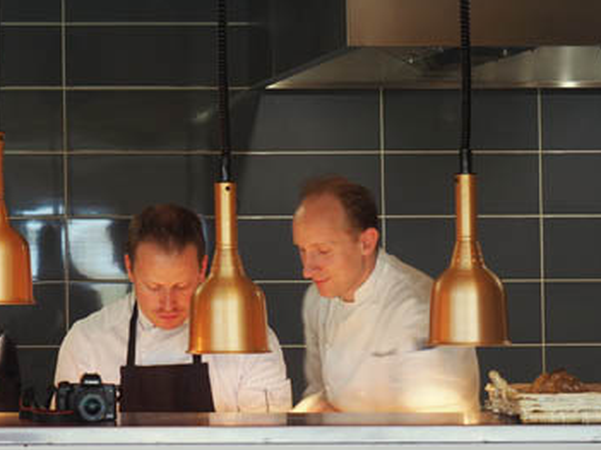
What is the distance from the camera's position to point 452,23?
6.99 meters

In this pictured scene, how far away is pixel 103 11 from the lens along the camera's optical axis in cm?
1014

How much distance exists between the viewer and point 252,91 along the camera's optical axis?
1016cm

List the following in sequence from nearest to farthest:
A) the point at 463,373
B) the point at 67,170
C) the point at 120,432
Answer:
the point at 120,432 < the point at 463,373 < the point at 67,170

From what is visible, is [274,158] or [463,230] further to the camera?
[274,158]

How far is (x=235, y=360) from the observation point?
28.3ft

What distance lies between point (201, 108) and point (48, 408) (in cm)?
451

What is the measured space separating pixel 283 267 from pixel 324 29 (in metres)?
2.63

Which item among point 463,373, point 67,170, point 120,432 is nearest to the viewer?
point 120,432

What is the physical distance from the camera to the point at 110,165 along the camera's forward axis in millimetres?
10176

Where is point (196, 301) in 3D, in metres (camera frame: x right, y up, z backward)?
(-0.22, -0.17, -5.52)

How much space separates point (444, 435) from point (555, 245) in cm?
515

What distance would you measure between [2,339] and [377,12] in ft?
11.7

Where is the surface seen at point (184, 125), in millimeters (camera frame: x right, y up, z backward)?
(-462, 394, -10182)

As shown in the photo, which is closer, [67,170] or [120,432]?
[120,432]

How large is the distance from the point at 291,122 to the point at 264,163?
0.64 feet

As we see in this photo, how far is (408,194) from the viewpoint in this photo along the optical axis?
10.3 m

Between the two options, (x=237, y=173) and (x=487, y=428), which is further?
(x=237, y=173)

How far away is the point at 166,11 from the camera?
33.3ft

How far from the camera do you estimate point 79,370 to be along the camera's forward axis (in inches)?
356

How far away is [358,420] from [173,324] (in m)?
3.27

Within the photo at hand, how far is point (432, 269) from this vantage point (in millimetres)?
10248

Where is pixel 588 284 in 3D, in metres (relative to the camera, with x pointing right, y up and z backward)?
(1.16, -0.24, -10.41)
